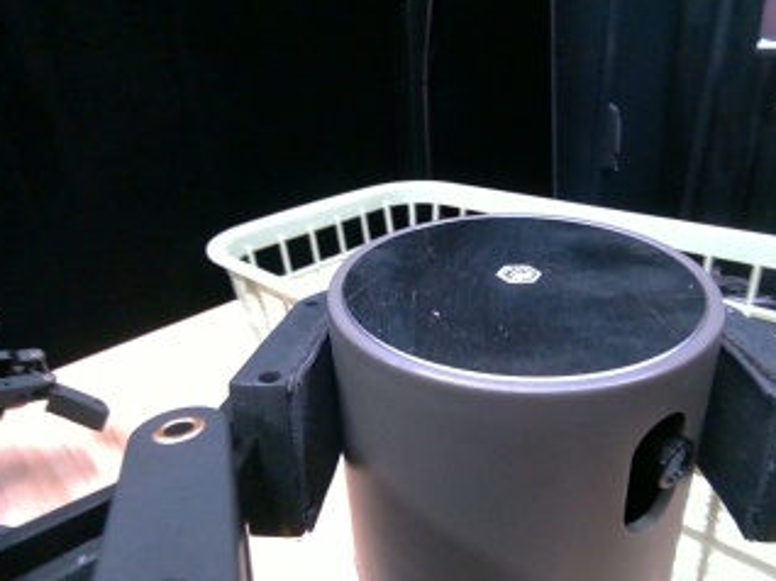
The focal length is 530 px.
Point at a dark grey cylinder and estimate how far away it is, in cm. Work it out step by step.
Location: (525, 328)
Edge pixels: (342, 399), (706, 399)
Size in pixels = 706 - 342 = 364 px
True size ~ 5.2 cm
Distance = focal length * true size / size in pixels = 530 * 5.2 / 364 = 7.6 cm
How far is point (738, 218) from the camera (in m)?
1.97
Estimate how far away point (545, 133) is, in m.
1.62
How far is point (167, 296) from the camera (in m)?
1.25
